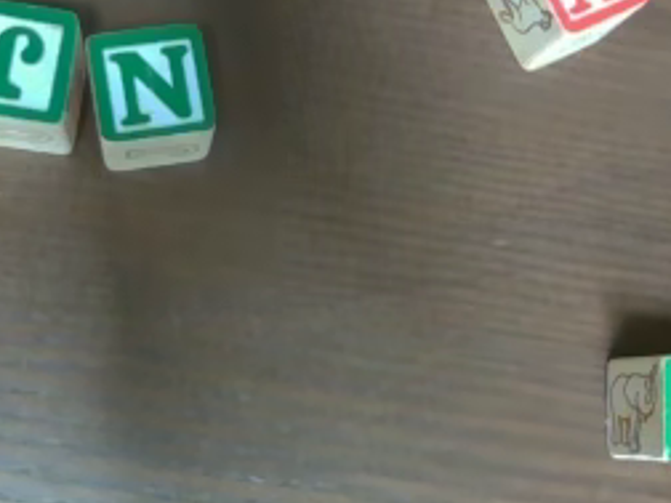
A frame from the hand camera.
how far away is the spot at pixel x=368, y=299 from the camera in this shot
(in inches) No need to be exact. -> Estimated at 10 in.
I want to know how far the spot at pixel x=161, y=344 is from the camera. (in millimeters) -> 238 mm, roughly.
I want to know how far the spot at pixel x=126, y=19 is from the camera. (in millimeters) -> It's 250 mm away.
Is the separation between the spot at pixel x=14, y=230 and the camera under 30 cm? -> yes
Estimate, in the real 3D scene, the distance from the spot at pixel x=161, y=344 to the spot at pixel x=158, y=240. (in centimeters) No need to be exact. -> 3 cm or so.
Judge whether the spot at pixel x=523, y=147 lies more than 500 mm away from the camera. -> no
